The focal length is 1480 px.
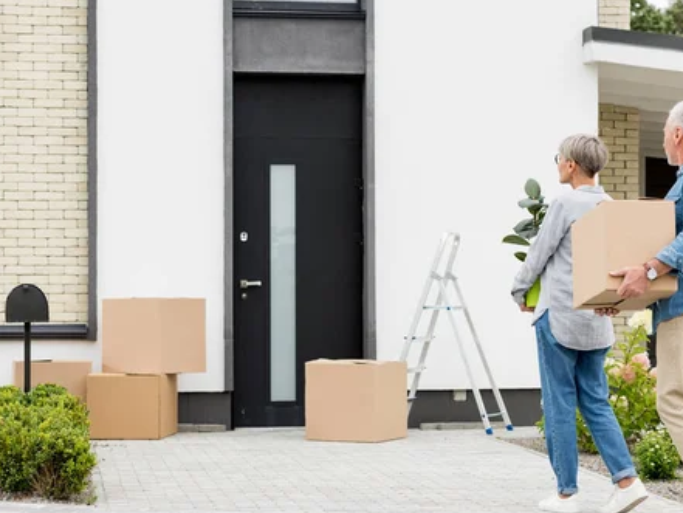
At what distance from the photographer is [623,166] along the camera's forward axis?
12.6 metres

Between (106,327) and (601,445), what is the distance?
504 cm

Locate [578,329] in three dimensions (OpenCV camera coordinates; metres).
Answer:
(1.07, 0.33, 6.66)

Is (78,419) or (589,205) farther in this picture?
(78,419)

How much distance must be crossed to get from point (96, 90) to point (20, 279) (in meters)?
1.56

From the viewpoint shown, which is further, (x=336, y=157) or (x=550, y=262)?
(x=336, y=157)

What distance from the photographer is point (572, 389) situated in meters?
6.79

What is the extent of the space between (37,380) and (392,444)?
8.49 feet

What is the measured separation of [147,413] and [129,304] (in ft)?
2.60

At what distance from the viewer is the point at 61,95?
37.7 ft

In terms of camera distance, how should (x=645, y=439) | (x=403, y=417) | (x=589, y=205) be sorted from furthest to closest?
(x=403, y=417) → (x=645, y=439) → (x=589, y=205)

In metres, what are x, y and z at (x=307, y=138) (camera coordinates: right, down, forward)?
(-0.27, -0.92, 11.57)

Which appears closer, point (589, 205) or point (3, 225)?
point (589, 205)

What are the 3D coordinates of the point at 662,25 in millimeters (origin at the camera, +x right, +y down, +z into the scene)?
(9922, -7144, 45493)

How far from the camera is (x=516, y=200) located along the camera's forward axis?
11.5m

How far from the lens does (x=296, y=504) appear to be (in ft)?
23.9

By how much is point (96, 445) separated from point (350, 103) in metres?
3.37

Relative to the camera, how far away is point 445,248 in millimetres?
11242

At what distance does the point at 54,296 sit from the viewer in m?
11.4

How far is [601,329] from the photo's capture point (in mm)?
6701

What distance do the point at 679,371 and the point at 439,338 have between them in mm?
5541

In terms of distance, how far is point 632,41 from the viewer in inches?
449

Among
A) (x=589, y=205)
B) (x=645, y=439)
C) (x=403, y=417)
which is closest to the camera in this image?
(x=589, y=205)
